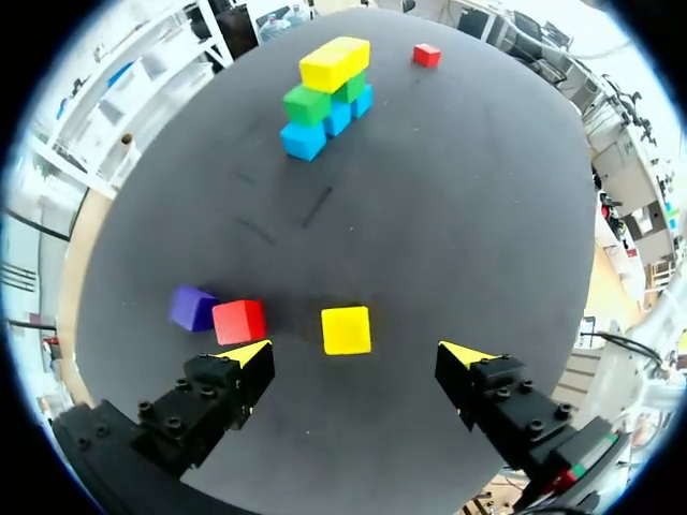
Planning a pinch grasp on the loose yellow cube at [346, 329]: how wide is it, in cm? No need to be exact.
3 centimeters

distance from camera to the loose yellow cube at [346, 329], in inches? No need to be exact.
6 inches

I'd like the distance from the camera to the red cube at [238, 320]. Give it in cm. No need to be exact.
14 centimeters

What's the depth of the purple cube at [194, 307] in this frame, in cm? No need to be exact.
14 centimeters

